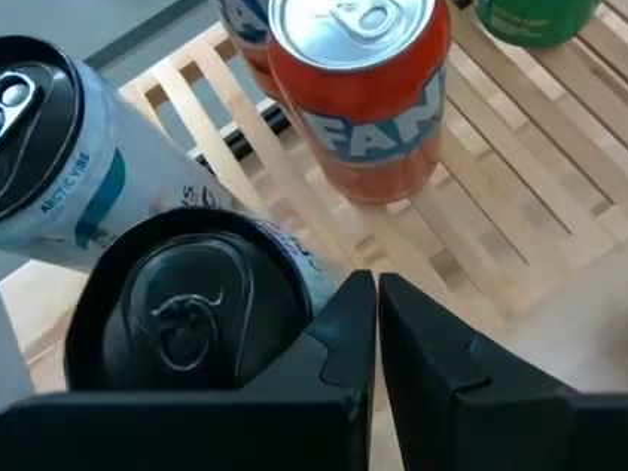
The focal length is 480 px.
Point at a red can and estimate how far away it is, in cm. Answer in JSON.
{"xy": [359, 46], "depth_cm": 15.0}
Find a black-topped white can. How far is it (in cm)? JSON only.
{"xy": [34, 165], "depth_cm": 11.7}
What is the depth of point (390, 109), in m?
0.161
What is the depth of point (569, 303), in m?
0.383
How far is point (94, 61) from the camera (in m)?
1.674
